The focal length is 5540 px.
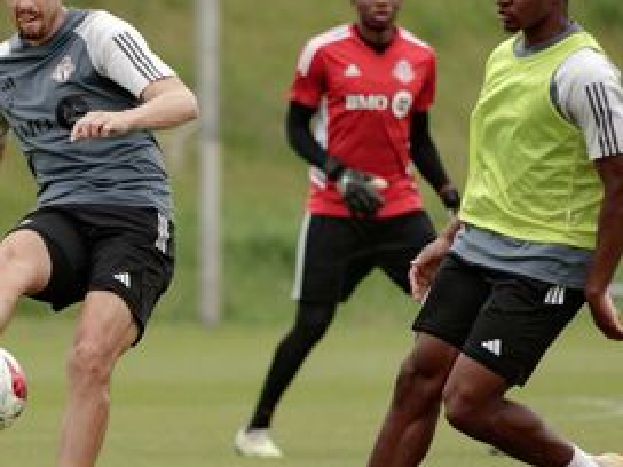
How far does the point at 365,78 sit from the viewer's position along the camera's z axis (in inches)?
1180

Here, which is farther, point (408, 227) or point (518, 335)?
point (408, 227)

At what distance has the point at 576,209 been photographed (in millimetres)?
18238

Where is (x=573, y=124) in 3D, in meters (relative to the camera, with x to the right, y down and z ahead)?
(0.85, -0.35, 18.04)

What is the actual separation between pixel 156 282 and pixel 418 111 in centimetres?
1062

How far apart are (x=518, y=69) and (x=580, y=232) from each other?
1.88 feet

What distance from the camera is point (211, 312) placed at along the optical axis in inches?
2650

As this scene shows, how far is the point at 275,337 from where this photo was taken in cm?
6109

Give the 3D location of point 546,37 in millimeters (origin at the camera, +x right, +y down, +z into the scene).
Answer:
(768, -640, 18144)

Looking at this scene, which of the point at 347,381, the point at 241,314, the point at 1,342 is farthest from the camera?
the point at 241,314

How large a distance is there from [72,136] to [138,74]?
2.57 ft

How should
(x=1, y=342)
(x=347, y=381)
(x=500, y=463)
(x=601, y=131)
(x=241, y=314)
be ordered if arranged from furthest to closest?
(x=241, y=314), (x=1, y=342), (x=347, y=381), (x=500, y=463), (x=601, y=131)

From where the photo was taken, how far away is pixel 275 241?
75379mm

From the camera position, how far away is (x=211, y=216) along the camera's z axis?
67.2m

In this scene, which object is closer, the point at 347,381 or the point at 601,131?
the point at 601,131

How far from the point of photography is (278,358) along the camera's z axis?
2959 cm

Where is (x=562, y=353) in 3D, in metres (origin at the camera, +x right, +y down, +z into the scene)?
(2.30, 1.10, 50.86)

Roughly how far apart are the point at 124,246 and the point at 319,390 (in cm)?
2180

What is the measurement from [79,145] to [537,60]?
2.29 metres

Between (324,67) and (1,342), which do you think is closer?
(324,67)

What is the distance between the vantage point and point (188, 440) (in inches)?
1254

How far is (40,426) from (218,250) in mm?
32791

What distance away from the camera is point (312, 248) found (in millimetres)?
30083
